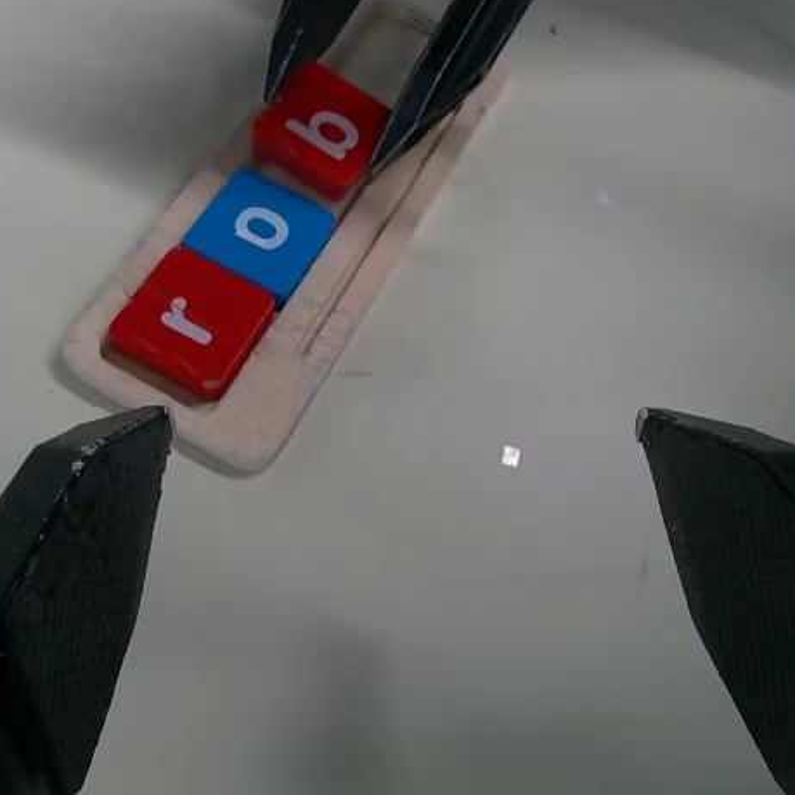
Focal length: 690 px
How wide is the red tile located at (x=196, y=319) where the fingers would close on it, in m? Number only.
0.032
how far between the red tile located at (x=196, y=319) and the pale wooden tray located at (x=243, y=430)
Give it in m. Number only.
0.030
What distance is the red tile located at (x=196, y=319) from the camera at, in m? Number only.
0.170
